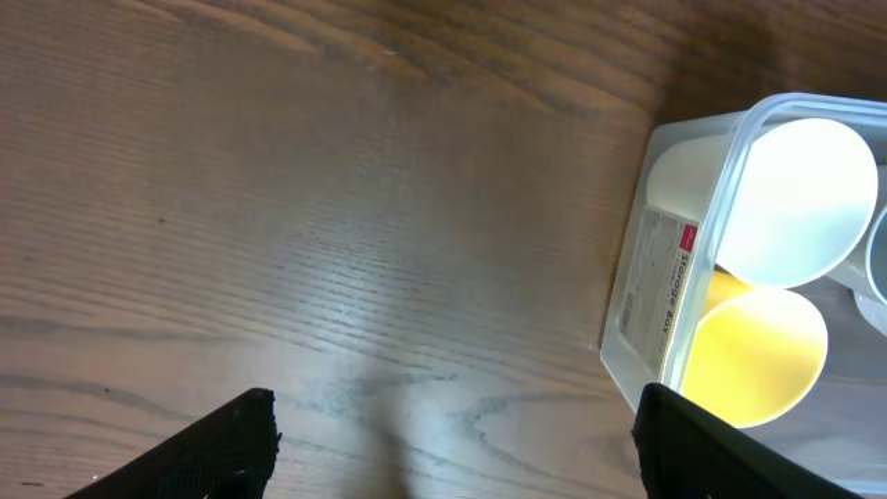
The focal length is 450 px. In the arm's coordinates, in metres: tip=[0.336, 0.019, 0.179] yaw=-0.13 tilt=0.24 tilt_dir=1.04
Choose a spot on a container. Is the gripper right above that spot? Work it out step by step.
Container: at (670, 247)
Going straight down, the gripper lands at: (417, 233)
Error right in the image ~ 0.127 m
Error up in the image ~ 0.003 m
Image right, in the arm's axes = (cos(yaw), sin(yaw)) = (cos(-0.13), sin(-0.13)) = (0.992, -0.130)
Image up, in the arm's axes = (-sin(yaw), cos(yaw)) = (0.130, 0.992)
Move = error right * image right + error up * image up = 0.127 * (0.992, -0.130) + 0.003 * (0.130, 0.992) = (0.126, -0.014) m
Goal = tip + move = (0.336, 0.019) + (0.126, -0.014) = (0.462, 0.005) m
Length of the move = sqrt(0.126**2 + (-0.014)**2) = 0.127 m
Lined up (within 0.02 m)? 0.127 >= 0.02, so no
